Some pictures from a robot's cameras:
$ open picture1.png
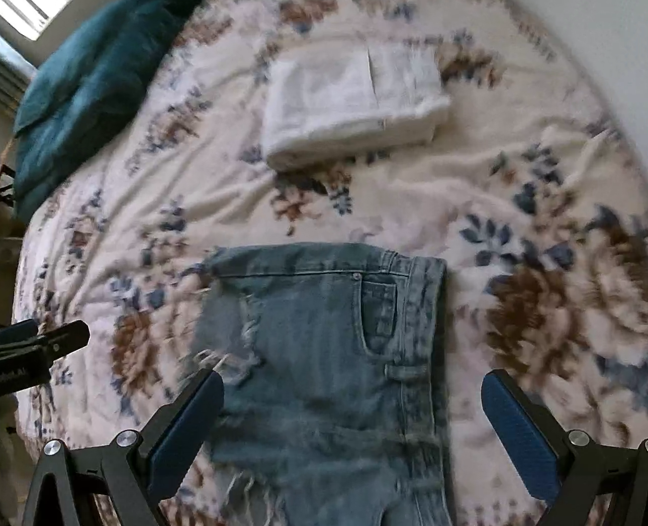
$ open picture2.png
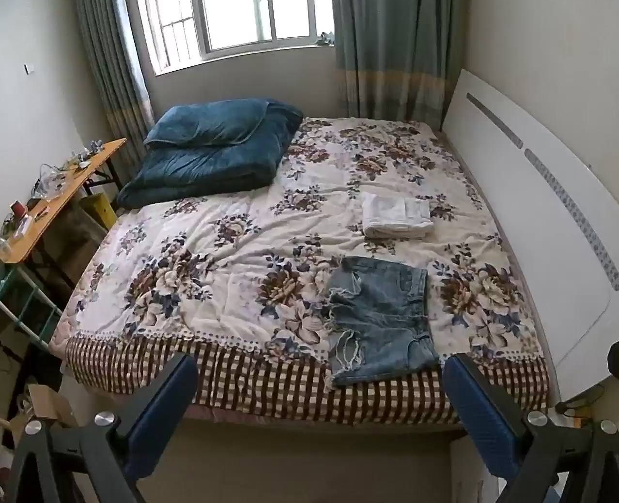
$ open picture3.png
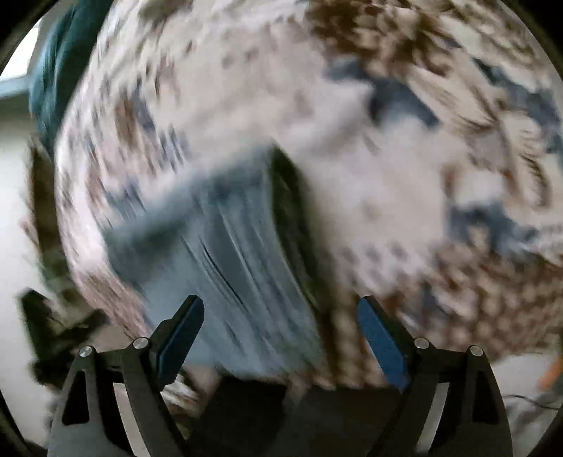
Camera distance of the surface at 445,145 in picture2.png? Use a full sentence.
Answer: The surface at 445,145 in picture2.png is at a depth of 1593 millimeters.
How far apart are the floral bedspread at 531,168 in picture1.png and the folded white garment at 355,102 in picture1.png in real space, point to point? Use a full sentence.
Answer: As the crow flies, the floral bedspread at 531,168 in picture1.png to the folded white garment at 355,102 in picture1.png is 239 millimeters.
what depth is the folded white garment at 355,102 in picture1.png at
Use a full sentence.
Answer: The distance between the lens and the folded white garment at 355,102 in picture1.png is 356 millimeters.
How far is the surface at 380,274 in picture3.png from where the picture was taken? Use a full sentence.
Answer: In camera coordinates, the surface at 380,274 in picture3.png has a depth of 146 millimeters.
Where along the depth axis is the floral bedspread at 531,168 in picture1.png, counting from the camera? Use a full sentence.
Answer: The depth of the floral bedspread at 531,168 in picture1.png is 314 millimeters.
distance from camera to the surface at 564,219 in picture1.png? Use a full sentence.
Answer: In camera coordinates, the surface at 564,219 in picture1.png has a depth of 284 millimeters.
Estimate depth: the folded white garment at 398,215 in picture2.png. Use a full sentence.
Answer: The distance from the camera to the folded white garment at 398,215 in picture2.png is 1049 millimeters.
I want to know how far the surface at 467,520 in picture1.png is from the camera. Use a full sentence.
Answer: The depth at the surface at 467,520 in picture1.png is 216 millimeters.
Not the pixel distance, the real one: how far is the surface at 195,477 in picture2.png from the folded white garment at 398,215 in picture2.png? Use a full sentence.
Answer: The straight-line distance between the surface at 195,477 in picture2.png and the folded white garment at 398,215 in picture2.png is 1420 millimeters.
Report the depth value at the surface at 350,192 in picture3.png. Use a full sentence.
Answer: The depth at the surface at 350,192 in picture3.png is 142 millimeters.
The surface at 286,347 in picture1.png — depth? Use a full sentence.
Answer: As far as I can tell, the surface at 286,347 in picture1.png is 325 millimeters from the camera.
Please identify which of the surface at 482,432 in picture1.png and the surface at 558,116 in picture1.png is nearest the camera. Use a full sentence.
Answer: For the surface at 482,432 in picture1.png versus the surface at 558,116 in picture1.png, closer to the camera is the surface at 482,432 in picture1.png.
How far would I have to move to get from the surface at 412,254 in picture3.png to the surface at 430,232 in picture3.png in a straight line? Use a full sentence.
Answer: The vector from the surface at 412,254 in picture3.png to the surface at 430,232 in picture3.png has a length of 20 millimeters.
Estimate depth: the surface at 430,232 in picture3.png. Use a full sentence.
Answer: The surface at 430,232 in picture3.png sits 121 millimeters from the camera.
